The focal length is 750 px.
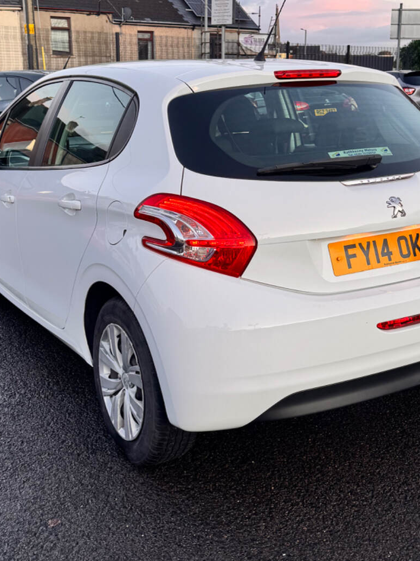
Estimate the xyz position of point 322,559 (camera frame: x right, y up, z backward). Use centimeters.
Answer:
(38, -93, -259)

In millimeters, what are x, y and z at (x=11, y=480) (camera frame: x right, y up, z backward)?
(-805, -805, -3132)

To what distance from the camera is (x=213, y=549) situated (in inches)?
105

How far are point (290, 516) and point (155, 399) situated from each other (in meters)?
0.65

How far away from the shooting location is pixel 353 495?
116 inches

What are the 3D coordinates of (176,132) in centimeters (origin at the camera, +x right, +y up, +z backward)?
(-13, 57, -287)

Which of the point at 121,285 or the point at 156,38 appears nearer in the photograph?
the point at 121,285

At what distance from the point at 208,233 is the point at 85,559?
3.88 feet

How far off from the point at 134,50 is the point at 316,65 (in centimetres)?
3612

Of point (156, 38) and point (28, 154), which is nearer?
point (28, 154)

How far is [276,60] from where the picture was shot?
11.5ft

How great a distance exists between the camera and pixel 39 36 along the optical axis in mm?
34121

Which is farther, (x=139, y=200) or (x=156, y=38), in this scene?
(x=156, y=38)

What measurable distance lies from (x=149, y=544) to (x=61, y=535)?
1.08 feet

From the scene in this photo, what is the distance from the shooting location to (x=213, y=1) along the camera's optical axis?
28093 millimetres

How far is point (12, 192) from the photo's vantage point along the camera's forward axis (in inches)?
162

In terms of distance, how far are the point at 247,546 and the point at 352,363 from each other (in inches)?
28.8

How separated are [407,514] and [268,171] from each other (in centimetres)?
136

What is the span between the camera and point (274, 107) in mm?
2990

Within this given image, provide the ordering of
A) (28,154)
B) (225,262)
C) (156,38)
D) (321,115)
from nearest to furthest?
1. (225,262)
2. (321,115)
3. (28,154)
4. (156,38)

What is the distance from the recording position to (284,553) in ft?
8.64

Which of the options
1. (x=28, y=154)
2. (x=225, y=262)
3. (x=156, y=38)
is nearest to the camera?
(x=225, y=262)

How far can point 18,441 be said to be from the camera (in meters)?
3.45
